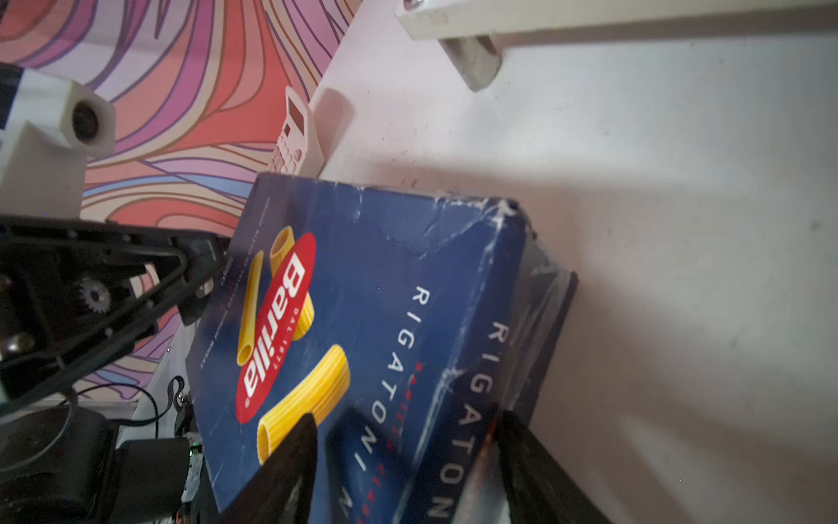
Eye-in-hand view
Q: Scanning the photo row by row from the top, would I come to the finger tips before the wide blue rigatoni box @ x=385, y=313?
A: No.
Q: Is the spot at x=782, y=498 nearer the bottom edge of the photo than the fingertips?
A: Yes.
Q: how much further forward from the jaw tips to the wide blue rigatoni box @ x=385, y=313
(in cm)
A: Roughly 1.5 centimetres ahead of the tips.
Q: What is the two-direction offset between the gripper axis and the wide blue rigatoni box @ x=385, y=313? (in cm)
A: You'd move 0.4 centimetres to the left and 3.1 centimetres up.
